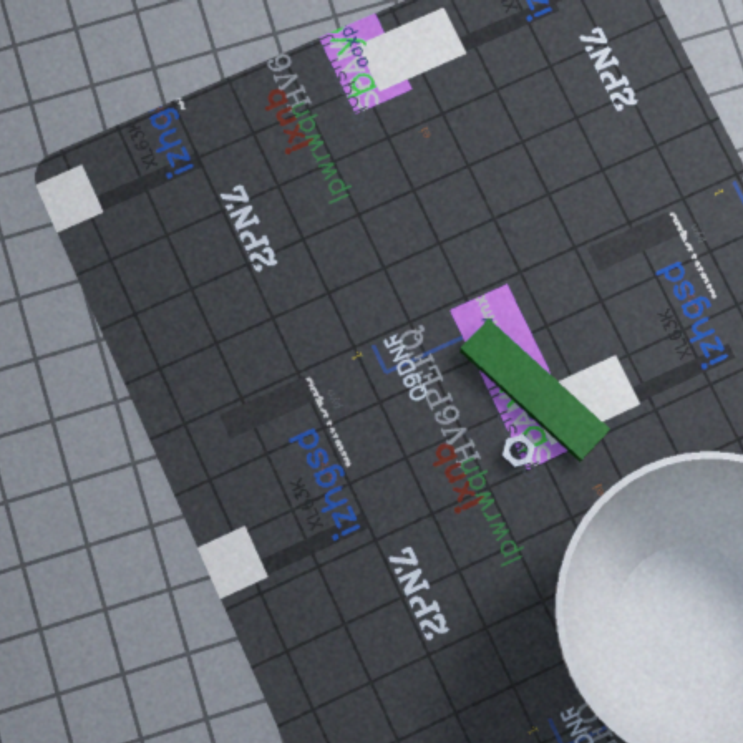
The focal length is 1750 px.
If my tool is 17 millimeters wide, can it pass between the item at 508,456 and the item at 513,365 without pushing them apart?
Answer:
no
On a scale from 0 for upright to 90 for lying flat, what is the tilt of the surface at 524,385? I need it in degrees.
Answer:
90
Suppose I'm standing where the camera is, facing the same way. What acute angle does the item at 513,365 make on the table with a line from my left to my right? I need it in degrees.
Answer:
43
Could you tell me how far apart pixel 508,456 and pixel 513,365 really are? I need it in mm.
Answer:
51
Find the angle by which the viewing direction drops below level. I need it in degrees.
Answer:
79
